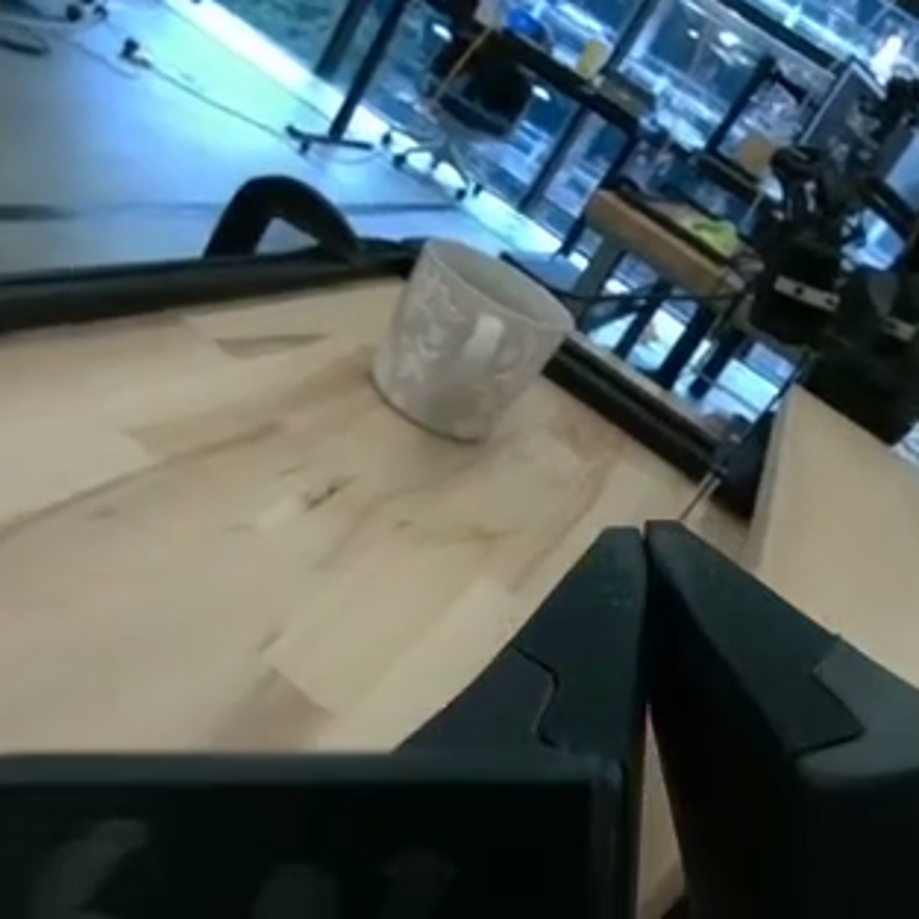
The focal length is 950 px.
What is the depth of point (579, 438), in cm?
70.3
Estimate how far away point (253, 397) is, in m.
0.486
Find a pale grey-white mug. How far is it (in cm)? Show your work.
Location: (468, 339)
Edge pixels: (398, 301), (530, 389)
Span in pixels = sqrt((530 - 398)^2 + (389 - 301)^2) = 159 px
Physical span: about 9.4 cm
Depth = focal length * physical span / span in pixels = 950 * 9.4 / 159 = 56.2 cm
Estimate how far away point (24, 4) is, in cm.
321.9
